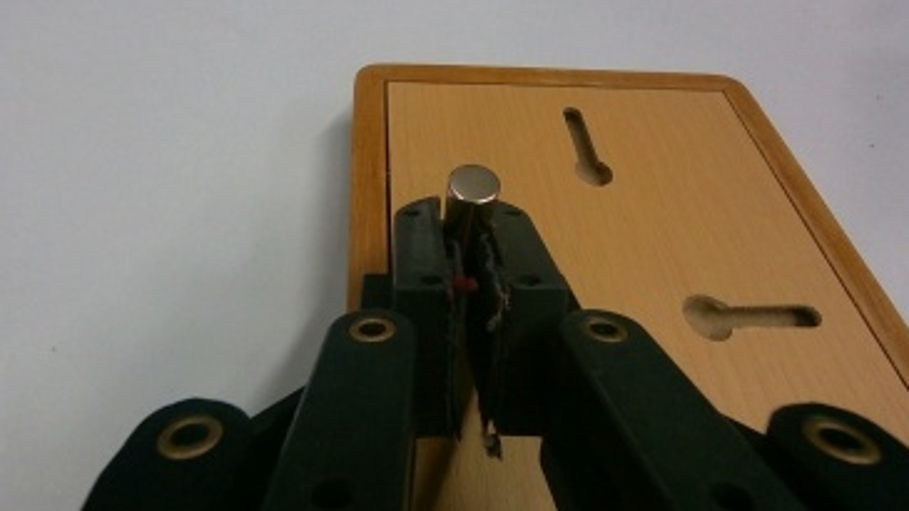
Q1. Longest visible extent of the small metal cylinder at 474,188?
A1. 15 millimeters.

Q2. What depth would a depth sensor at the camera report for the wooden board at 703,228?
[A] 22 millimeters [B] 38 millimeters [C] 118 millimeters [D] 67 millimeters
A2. [C] 118 millimeters

